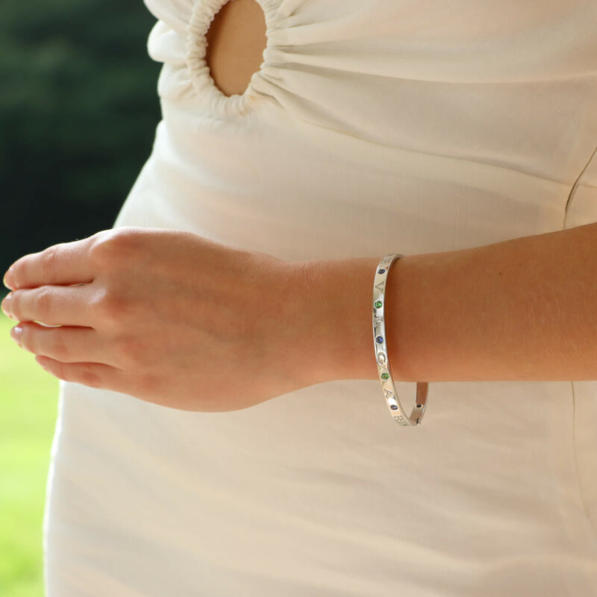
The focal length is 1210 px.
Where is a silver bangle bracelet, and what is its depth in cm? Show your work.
Pixel: (383, 353)
Edge pixels: (379, 262), (406, 424)
Span in pixels = sqrt((406 - 379)**2 + (424 - 262)**2) = 164 px
Real span ~ 6.5 cm
Depth = focal length * real span / span in pixels = 1210 * 6.5 / 164 = 48.0 cm
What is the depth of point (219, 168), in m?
0.593
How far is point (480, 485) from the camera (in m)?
0.536
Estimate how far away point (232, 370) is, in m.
0.495
